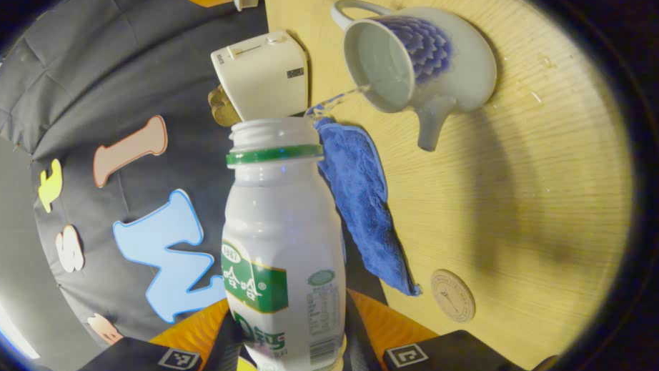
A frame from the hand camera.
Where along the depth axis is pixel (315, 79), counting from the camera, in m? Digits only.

0.423

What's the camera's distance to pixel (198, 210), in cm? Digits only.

50.6

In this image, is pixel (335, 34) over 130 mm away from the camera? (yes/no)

yes

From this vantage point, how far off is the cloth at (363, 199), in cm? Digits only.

40.5

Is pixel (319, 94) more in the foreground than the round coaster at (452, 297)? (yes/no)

no

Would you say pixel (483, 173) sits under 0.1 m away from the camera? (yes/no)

no

